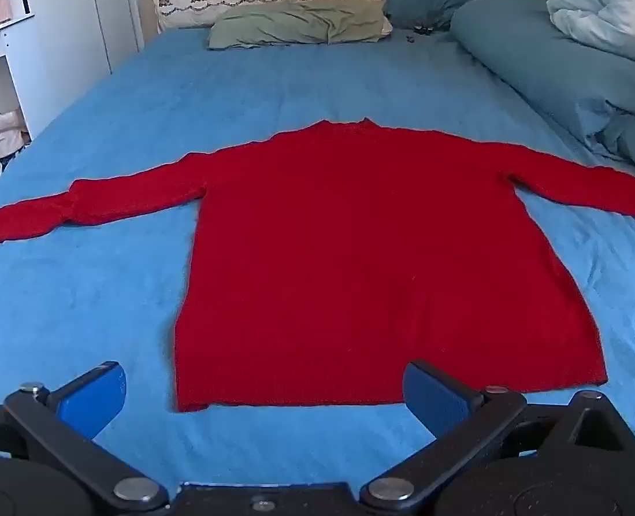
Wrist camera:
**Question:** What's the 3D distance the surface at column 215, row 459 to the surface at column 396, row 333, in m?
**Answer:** 0.193

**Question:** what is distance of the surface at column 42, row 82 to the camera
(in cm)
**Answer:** 102.1

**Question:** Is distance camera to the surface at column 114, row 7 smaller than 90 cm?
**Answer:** No.

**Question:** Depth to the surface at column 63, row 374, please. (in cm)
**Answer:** 34.6

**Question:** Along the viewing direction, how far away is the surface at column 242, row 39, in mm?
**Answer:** 1347

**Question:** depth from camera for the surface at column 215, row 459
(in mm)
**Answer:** 293

